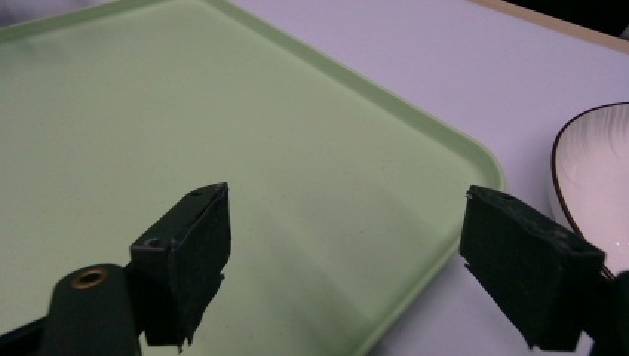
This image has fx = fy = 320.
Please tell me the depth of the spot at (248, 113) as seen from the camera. Looks like 9.0 in.
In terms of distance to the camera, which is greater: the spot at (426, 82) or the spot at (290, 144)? The more distant is the spot at (426, 82).
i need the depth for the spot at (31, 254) Depth: 6.3 in.
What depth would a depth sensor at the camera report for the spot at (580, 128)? About 7.4 in.
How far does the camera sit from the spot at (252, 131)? That's 8.5 in.
